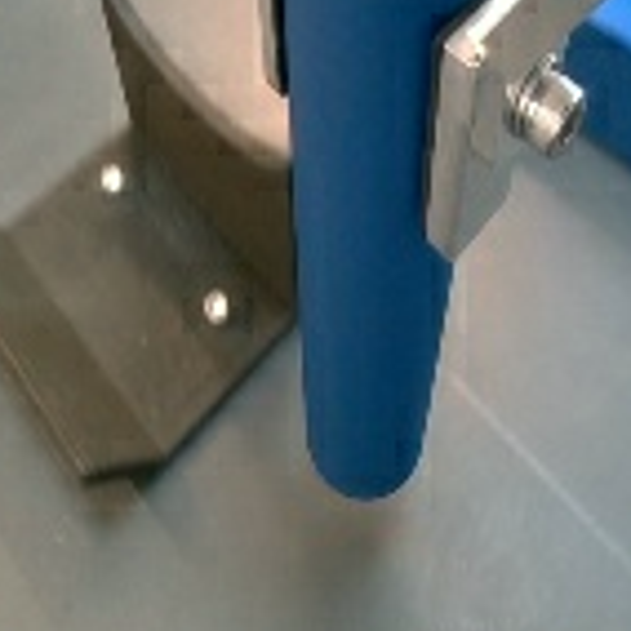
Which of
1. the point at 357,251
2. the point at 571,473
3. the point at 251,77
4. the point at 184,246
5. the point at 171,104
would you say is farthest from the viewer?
the point at 251,77

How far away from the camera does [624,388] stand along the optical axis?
283 millimetres

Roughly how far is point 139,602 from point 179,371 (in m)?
0.068

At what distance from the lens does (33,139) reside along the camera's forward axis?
0.349 meters

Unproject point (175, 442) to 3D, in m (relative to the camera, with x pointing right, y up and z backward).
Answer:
(-0.054, -0.036, -0.272)

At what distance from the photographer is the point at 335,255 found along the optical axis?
0.149 m

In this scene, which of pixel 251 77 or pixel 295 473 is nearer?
pixel 295 473

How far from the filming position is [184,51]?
1.225ft

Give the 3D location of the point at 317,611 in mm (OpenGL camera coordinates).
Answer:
(1, -78, -251)

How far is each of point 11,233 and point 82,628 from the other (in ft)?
0.457

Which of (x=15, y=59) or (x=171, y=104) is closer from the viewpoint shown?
(x=171, y=104)

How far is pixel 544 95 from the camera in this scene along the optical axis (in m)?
0.105

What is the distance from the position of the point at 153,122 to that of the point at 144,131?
17mm

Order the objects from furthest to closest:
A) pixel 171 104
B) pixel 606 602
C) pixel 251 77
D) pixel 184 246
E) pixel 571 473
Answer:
pixel 251 77
pixel 184 246
pixel 171 104
pixel 571 473
pixel 606 602

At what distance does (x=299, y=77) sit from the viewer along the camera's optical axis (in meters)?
0.128

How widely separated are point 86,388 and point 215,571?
0.234 ft

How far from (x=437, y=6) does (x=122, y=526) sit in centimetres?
20.5

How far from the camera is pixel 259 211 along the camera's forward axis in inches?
10.71

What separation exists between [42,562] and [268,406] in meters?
0.093

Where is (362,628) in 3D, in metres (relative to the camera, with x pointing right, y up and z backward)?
(0.017, -0.082, -0.248)

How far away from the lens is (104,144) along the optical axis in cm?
33.6

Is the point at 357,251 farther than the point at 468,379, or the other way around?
the point at 468,379

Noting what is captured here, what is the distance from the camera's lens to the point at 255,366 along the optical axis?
0.957 ft
